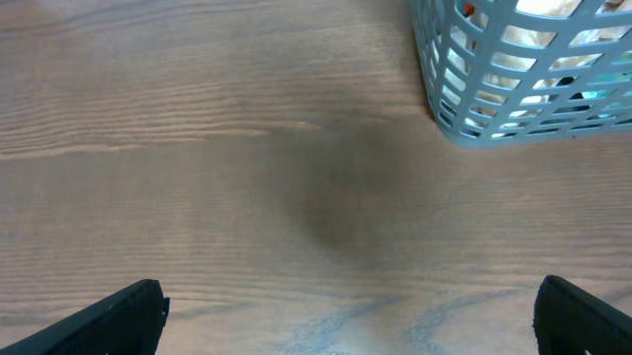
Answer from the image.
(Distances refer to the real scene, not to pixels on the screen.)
Pixel (x=239, y=90) lies at a distance from pixel (x=15, y=216) of about 300 millimetres.
From where the picture was taken, pixel (x=177, y=283) is about 353 millimetres away.
In this photo, of pixel (x=239, y=90) and pixel (x=432, y=7), the more distant one is pixel (x=239, y=90).
The depth at pixel (x=385, y=324) is 311 millimetres.
The estimated depth of pixel (x=221, y=287) from the camera is 345 millimetres.
Between pixel (x=296, y=165) and pixel (x=221, y=287), the distance is 148 millimetres.
The actual distance between pixel (x=385, y=324) and pixel (x=432, y=7) is close to 269 millimetres.
